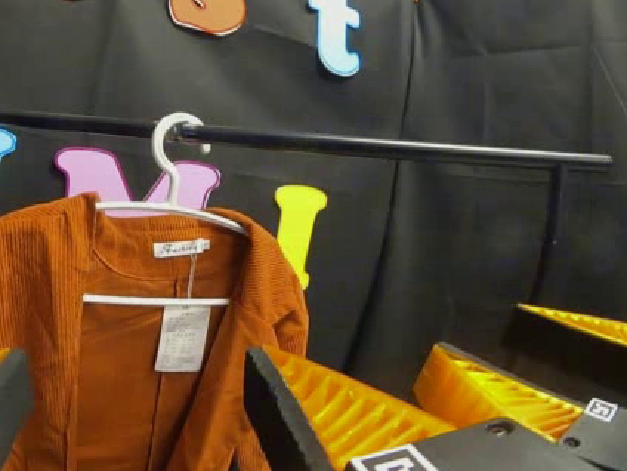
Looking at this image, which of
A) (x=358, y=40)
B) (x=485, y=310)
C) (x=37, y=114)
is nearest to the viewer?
(x=37, y=114)

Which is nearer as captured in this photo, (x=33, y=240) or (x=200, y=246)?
(x=33, y=240)

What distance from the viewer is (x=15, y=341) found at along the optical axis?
316mm

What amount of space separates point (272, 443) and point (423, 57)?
1.148 m

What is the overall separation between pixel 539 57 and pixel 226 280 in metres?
0.997

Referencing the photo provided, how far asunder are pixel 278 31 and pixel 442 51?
16.53 inches

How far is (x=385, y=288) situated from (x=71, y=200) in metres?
0.996

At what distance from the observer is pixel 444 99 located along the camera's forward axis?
104.6cm

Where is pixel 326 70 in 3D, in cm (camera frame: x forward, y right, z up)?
(112.0, 4.9, 45.4)

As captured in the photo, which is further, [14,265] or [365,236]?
[365,236]

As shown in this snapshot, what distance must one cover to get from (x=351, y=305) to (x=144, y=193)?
630 millimetres

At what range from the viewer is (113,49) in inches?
33.39

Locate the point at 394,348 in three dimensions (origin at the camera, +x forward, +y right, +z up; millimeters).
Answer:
(1187, 223, -329)

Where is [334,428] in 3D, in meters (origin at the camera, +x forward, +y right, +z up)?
(0.113, 0.010, -0.056)

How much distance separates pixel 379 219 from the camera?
123.0cm

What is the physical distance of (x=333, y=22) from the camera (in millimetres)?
1126

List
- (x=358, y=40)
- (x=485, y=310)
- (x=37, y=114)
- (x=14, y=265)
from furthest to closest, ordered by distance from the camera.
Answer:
(x=358, y=40) > (x=485, y=310) > (x=37, y=114) > (x=14, y=265)

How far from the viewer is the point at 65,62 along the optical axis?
2.588ft

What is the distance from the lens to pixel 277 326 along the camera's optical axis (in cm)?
48.8

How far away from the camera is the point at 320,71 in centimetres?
111.3

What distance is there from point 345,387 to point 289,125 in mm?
1003

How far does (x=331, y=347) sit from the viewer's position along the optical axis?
1.227 m

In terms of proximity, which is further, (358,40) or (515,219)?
(358,40)
